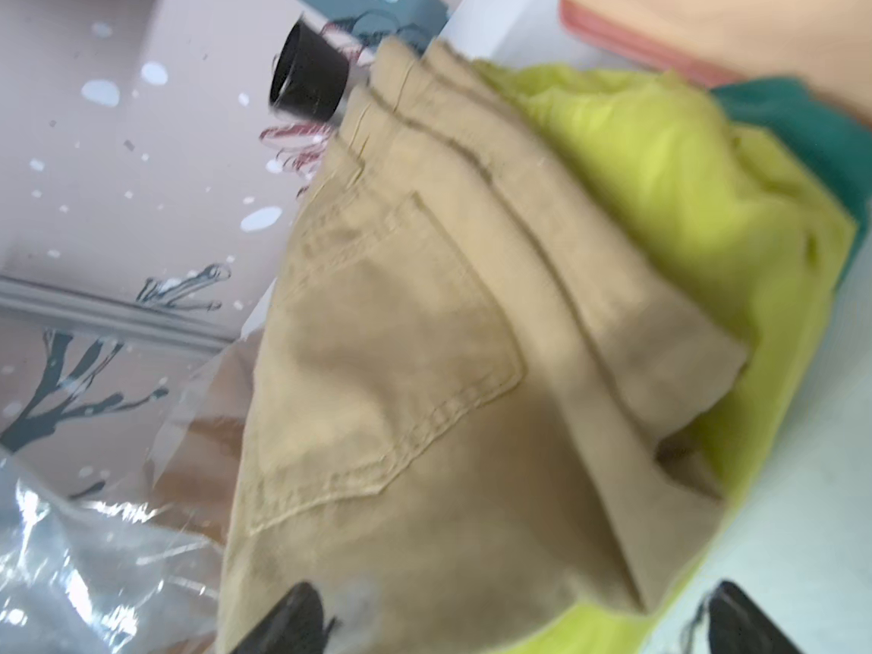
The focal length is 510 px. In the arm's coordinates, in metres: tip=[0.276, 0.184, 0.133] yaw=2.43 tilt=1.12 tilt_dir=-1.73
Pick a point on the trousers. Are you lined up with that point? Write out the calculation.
Trousers: at (447, 377)
Spot straight below the gripper: (785, 585)
Gap right in the picture ~ -0.057 m
Gap up in the picture ~ 0.059 m
Picture right, in the arm's axes = (cos(yaw), sin(yaw)) = (cos(2.43), sin(2.43)) = (-0.757, 0.653)
Picture up, in the arm's axes = (-sin(yaw), cos(yaw)) = (-0.653, -0.757)
Move = gap right * picture right + gap up * picture up = -0.057 * (-0.757, 0.653) + 0.059 * (-0.653, -0.757) = (0.005, -0.082) m
Target = tip + move = (0.276, 0.184) + (0.005, -0.082) = (0.281, 0.102) m
Distance to move = sqrt(0.005**2 + (-0.082)**2) = 0.082 m
Lined up (within 0.02 m)? 0.082 >= 0.02, so no
